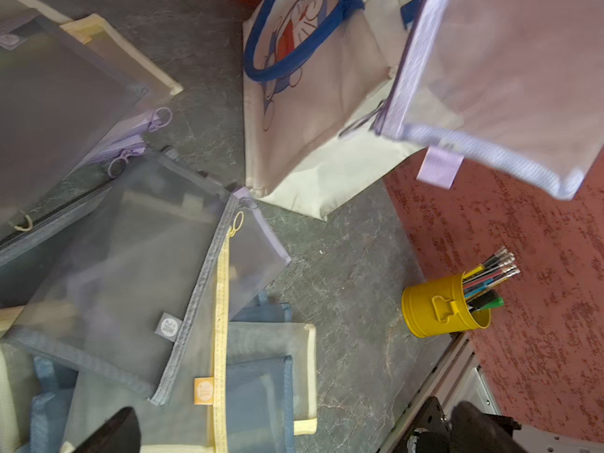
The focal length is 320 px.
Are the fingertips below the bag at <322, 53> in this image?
yes

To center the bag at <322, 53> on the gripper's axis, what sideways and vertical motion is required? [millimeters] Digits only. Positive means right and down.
29, -104

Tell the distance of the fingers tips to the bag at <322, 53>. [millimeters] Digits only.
346

